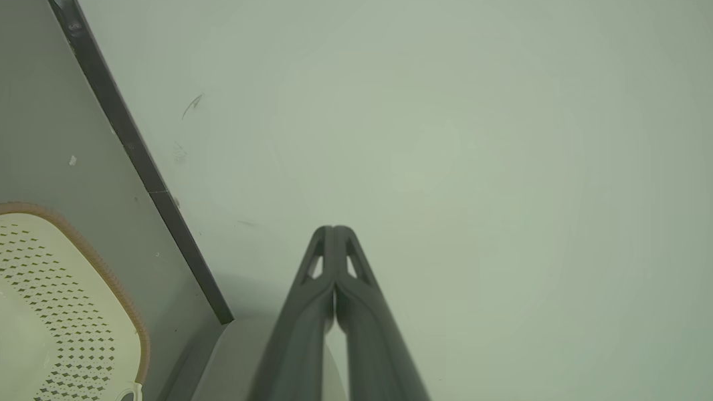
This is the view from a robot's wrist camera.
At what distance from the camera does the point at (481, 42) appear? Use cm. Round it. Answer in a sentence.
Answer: From the viewpoint of this photo, the point at (481, 42) is 45 cm away.
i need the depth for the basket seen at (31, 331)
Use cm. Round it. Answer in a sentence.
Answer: The depth at the basket seen at (31, 331) is 39 cm.
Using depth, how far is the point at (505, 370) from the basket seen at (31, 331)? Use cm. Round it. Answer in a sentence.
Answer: The real-world distance between the point at (505, 370) and the basket seen at (31, 331) is approximately 97 cm.
